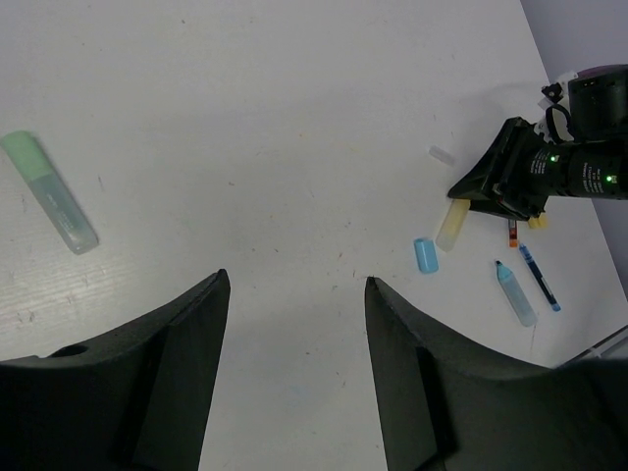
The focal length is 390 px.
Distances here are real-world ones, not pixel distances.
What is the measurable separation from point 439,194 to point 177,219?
1.125 ft

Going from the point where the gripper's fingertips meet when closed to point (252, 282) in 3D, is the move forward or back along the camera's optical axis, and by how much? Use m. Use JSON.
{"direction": "forward", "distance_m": 0.257}

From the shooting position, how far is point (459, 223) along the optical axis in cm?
52.9

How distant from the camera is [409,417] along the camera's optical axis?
0.274 feet

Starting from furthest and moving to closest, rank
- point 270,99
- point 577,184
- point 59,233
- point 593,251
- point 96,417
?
point 593,251 → point 270,99 → point 577,184 → point 59,233 → point 96,417

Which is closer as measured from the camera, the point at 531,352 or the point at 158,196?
the point at 158,196

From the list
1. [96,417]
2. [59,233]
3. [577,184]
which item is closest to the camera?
[96,417]

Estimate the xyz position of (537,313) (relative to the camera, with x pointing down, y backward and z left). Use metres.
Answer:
(0.111, -0.561, -0.331)

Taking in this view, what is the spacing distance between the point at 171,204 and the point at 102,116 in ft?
0.358

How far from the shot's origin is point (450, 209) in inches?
20.82

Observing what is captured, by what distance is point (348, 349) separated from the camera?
1.429ft

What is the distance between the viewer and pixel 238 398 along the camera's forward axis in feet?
1.250

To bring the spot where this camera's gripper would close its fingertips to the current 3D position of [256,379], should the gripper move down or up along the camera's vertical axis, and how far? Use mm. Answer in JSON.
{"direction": "down", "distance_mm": 126}

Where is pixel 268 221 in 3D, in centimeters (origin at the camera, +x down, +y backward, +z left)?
(-1.9, -42.5, 4.9)

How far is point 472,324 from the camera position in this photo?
1.674 feet

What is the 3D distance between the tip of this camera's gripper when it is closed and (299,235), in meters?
0.288

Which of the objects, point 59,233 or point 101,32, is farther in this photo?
point 101,32

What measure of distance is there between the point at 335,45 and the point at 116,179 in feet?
1.064

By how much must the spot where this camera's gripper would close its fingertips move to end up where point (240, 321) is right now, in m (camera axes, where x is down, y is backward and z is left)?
(0.068, -0.245, 0.068)

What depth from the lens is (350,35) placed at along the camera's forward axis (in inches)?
20.38

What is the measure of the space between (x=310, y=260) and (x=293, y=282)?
0.032m

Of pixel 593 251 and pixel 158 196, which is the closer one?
pixel 158 196

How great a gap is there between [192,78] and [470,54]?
44.0cm

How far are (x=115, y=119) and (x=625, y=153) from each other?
0.485 metres

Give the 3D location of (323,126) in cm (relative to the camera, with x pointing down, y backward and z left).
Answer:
(-13.9, -47.5, -1.3)

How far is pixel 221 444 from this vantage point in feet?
1.207

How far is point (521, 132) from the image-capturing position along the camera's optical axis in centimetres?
43.8
